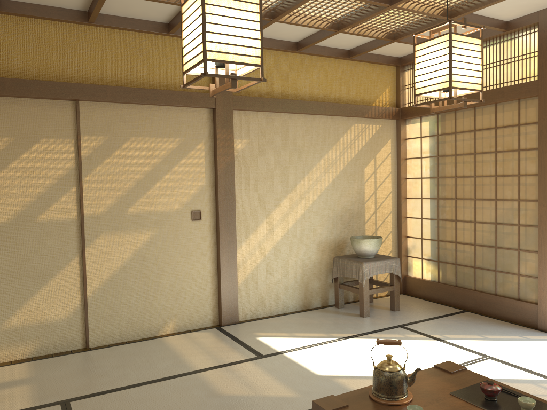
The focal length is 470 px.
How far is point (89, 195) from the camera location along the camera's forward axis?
14.0 feet

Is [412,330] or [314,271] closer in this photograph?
[412,330]

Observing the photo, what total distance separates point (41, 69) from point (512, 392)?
417 centimetres

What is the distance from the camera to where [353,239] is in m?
5.24

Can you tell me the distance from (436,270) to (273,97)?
282 centimetres

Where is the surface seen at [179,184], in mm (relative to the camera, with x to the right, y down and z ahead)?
(-926, -203, 4678)

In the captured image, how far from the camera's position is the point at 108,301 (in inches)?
172

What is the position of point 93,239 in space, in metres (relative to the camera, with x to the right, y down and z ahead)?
(-1.63, 0.32, 4.30)

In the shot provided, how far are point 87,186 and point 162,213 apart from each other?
73cm

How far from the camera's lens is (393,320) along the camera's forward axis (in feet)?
16.1

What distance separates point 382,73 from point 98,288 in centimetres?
412

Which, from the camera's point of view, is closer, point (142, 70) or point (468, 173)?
point (142, 70)

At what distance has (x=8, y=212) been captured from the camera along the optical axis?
13.1 ft

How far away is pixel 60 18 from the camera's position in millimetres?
4045

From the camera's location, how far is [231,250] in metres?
4.88

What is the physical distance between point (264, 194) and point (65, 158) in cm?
201

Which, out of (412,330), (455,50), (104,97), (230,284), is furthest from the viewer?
(230,284)

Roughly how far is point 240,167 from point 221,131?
439 mm

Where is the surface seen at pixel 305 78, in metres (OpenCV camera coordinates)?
(0.36, -1.43, 5.35)

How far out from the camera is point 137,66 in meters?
4.44

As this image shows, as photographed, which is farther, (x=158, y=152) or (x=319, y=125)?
(x=319, y=125)

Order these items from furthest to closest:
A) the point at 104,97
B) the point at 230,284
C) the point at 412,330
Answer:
the point at 230,284 → the point at 412,330 → the point at 104,97

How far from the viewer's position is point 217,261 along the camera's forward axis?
16.0 feet
